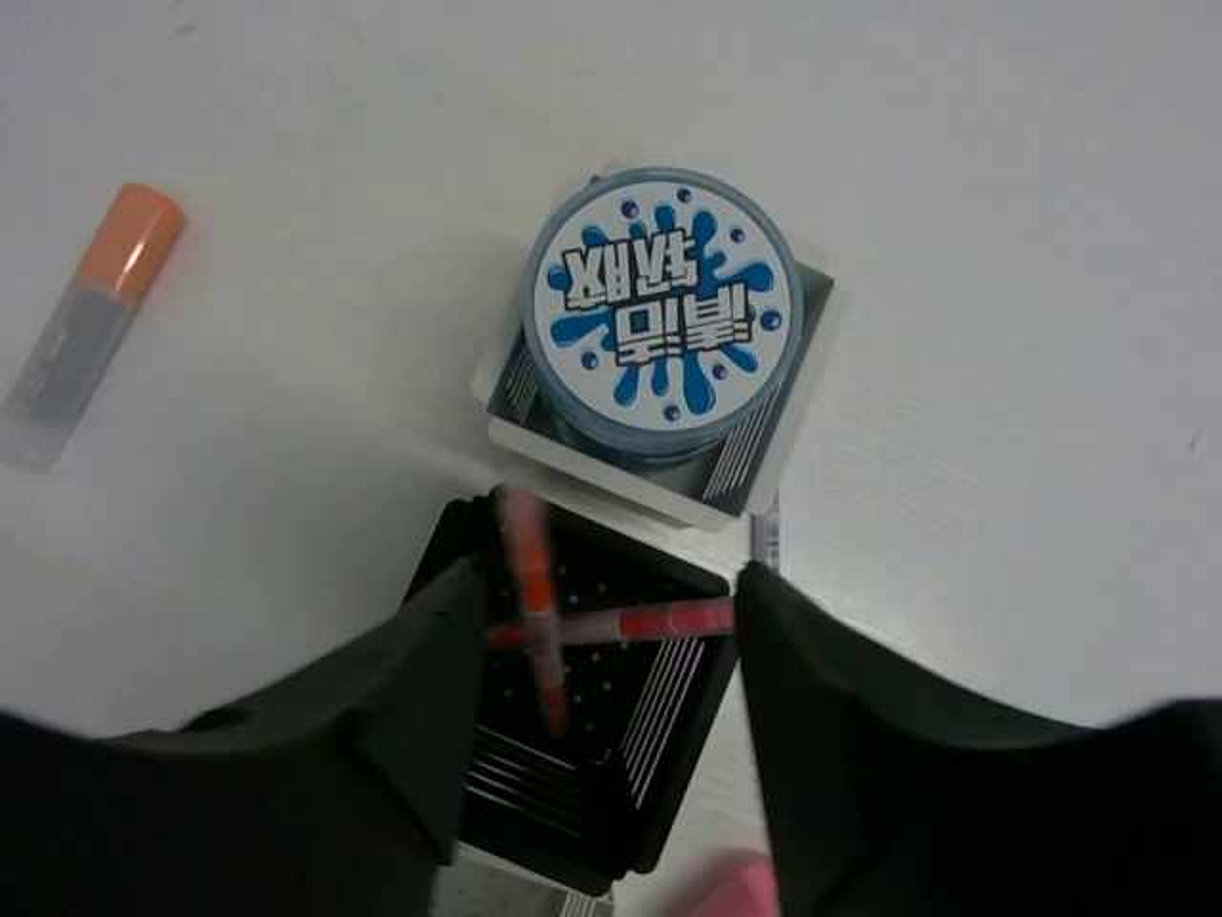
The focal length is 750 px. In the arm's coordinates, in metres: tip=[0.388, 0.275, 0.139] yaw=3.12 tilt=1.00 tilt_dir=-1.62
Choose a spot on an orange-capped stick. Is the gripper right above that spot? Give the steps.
Orange-capped stick: pixel (86, 325)
Going straight down, the gripper lands at: (601, 577)
Error right in the image ≈ -0.194 m
Error up in the image ≈ 0.096 m
Image right, in the arm's axes = (cos(yaw), sin(yaw)) = (cos(3.12), sin(3.12)) = (-1.000, 0.022)
Image up, in the arm's axes = (-sin(yaw), cos(yaw)) = (-0.022, -1.000)
Move = error right * image right + error up * image up = -0.194 * (-1.000, 0.022) + 0.096 * (-0.022, -1.000) = (0.192, -0.100) m
Target = tip + move = (0.388, 0.275) + (0.192, -0.100) = (0.580, 0.175) m
Distance to move = sqrt(0.192^2 + (-0.100)^2) = 0.216 m
Lined up (within 0.02 m)? 0.216 >= 0.02, so no
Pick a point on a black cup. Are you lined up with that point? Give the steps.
Black cup: pixel (575, 747)
Going straight down, the gripper lands at: (601, 577)
Error right in the image ≈ -0.007 m
Error up in the image ≈ -0.064 m
Image right, in the arm's axes = (cos(yaw), sin(yaw)) = (cos(3.12), sin(3.12)) = (-1.000, 0.022)
Image up, in the arm's axes = (-sin(yaw), cos(yaw)) = (-0.022, -1.000)
Move = error right * image right + error up * image up = -0.007 * (-1.000, 0.022) + (-0.064) * (-0.022, -1.000) = (0.008, 0.064) m
Target = tip + move = (0.388, 0.275) + (0.008, 0.064) = (0.396, 0.339) m
Distance to move = sqrt(0.008^2 + 0.064^2) = 0.064 m
Lined up (within 0.02 m)? 0.064 >= 0.02, so no
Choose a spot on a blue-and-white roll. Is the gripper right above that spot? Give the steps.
Blue-and-white roll: pixel (659, 316)
Going straight down, the gripper lands at: (601, 577)
Error right in the image ≈ 0.012 m
Error up in the image ≈ 0.058 m
Image right, in the arm's axes = (cos(yaw), sin(yaw)) = (cos(3.12), sin(3.12)) = (-1.000, 0.022)
Image up, in the arm's axes = (-sin(yaw), cos(yaw)) = (-0.022, -1.000)
Move = error right * image right + error up * image up = 0.012 * (-1.000, 0.022) + 0.058 * (-0.022, -1.000) = (-0.013, -0.058) m
Target = tip + move = (0.388, 0.275) + (-0.013, -0.058) = (0.375, 0.217) m
Distance to move = sqrt((-0.013)^2 + (-0.058)^2) = 0.059 m
Lined up (within 0.02 m)? 0.059 >= 0.02, so no
